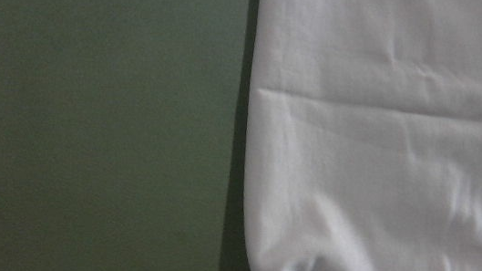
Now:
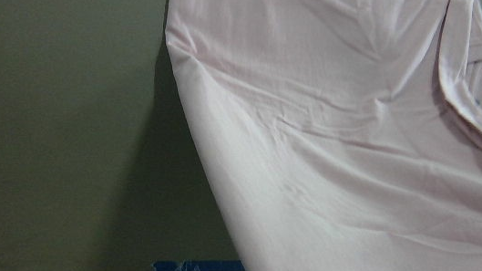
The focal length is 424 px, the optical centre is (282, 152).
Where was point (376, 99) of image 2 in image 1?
out of view
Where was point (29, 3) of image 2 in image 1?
out of view
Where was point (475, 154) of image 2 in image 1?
out of view
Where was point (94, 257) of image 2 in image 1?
out of view
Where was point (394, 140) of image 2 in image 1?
out of view
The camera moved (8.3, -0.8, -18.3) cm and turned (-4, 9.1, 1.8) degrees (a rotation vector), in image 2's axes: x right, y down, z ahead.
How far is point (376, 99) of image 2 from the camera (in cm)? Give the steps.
In image 1: out of view, so can't triangulate
Depth by eye ≈ 39.3 cm
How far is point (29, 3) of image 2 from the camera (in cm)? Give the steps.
In image 1: out of view, so can't triangulate
Depth by eye ≈ 31.9 cm
